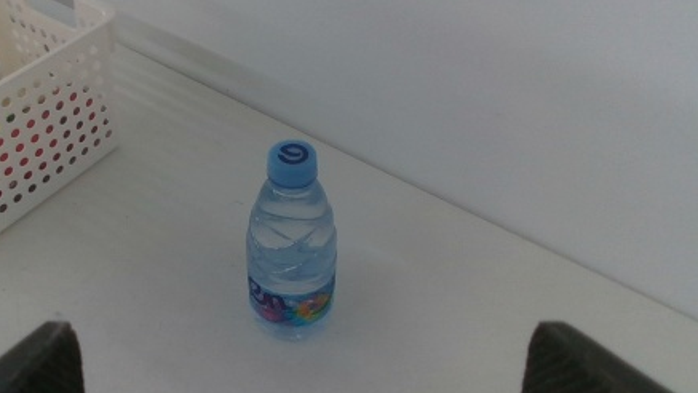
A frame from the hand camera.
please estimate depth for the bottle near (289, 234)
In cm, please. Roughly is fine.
approx. 47 cm
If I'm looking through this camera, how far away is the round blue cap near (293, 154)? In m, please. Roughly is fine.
approx. 0.45 m
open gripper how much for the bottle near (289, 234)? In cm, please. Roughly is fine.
approx. 6 cm
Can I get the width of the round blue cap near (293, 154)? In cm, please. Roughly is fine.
approx. 3 cm
